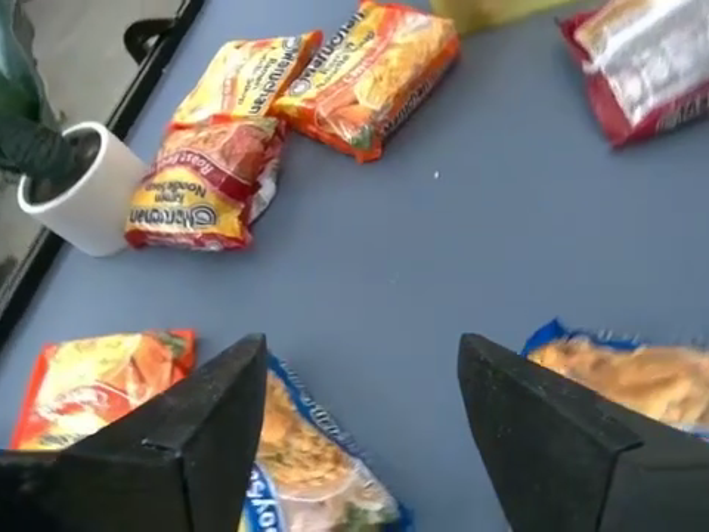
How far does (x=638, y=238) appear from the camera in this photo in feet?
0.873

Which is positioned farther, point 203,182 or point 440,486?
point 203,182

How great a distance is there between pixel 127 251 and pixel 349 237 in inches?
8.31

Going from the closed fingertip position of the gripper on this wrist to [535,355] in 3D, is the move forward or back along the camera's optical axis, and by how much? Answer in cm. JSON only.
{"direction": "forward", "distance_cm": 11.8}

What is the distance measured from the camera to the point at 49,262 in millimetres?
444

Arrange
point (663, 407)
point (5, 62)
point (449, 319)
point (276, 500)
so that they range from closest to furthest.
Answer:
point (663, 407) < point (276, 500) < point (449, 319) < point (5, 62)

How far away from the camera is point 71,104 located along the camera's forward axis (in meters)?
2.555

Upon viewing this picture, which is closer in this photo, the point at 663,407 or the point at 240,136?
the point at 663,407

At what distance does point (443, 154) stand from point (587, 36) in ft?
0.386

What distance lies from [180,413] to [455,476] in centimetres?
20.1

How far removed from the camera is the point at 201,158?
362 millimetres

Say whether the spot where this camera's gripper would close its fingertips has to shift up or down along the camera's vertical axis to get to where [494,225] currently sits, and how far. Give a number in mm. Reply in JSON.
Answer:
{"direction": "up", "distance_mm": 45}

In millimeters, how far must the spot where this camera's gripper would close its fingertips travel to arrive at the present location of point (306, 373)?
190

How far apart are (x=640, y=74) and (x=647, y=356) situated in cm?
17.6

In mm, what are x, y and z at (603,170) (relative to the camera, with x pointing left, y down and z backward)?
(-147, -56, -294)

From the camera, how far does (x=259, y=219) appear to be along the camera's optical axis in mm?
373

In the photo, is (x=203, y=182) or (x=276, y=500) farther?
(x=203, y=182)

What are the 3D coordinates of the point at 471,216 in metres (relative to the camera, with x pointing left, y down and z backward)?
(-0.073, -0.031, -0.308)

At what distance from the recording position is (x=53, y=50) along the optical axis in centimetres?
304.6

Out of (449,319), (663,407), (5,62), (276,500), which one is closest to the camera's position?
(663,407)

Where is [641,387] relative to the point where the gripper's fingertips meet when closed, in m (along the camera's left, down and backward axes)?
(-0.115, 0.030, -0.093)

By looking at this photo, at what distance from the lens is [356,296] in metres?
0.307

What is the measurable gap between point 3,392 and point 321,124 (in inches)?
13.46

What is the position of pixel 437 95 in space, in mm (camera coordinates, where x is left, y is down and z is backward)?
(-63, -131, -373)

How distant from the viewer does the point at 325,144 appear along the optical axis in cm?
38.9

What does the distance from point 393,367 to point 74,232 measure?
29.7 cm

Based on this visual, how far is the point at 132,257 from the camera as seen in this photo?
40.4 cm
